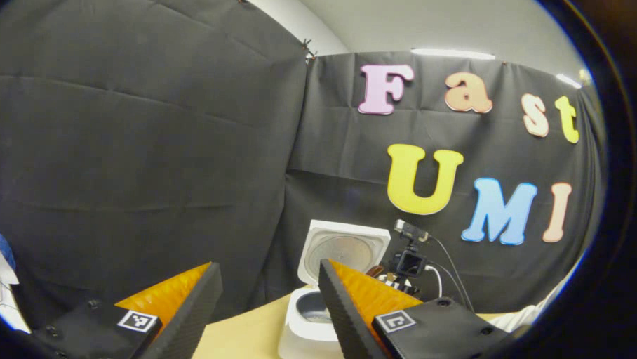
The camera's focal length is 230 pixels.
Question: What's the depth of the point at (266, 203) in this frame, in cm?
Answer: 111.9 cm from the camera.

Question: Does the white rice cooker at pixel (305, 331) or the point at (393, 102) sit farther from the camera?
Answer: The point at (393, 102) is the farther one.

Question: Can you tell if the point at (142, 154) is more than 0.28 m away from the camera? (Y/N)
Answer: Y

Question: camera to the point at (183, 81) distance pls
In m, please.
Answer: Its depth is about 0.635 m.

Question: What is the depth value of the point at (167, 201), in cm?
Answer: It's about 65.2 cm away.

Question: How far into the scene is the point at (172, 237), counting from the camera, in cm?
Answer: About 68.1 cm.

